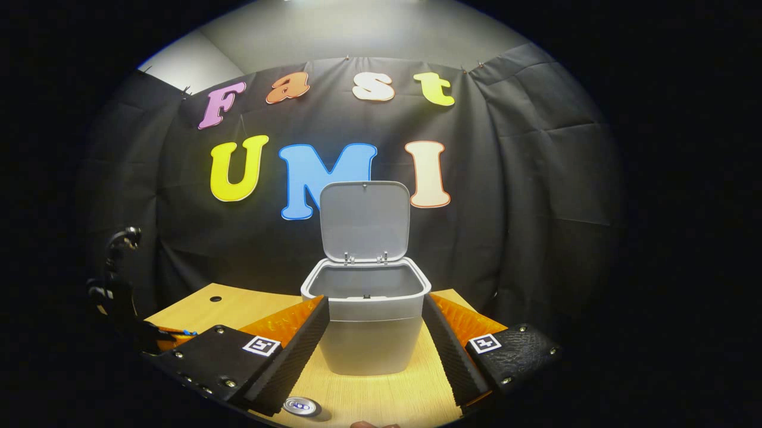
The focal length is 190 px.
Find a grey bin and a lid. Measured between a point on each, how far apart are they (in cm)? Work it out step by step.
Grey bin: pixel (371, 281), depth ≈ 43.4 cm
Lid: pixel (364, 205), depth ≈ 40.0 cm
Difference across the image ≈ 20.3 cm
Depth difference = 43.4 − 40.0 = 3.4 cm
Straight-line distance = √(difference across the image² + depth difference²) = √(20.3² + 3.4²) = 20.6 cm
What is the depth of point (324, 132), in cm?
62.4
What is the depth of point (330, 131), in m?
0.63
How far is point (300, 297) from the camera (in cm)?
64.7
